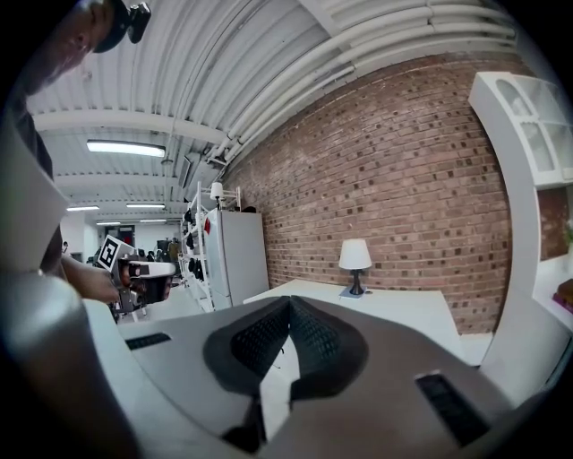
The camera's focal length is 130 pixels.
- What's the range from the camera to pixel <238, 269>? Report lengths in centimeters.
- It's 128.2 cm away.
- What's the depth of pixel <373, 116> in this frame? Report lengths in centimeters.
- 74.7 cm from the camera.
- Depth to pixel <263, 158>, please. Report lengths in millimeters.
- Looks like 1626 mm.
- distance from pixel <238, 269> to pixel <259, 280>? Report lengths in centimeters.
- About 29.7 cm, straight-line.
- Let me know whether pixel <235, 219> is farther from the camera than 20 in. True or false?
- true
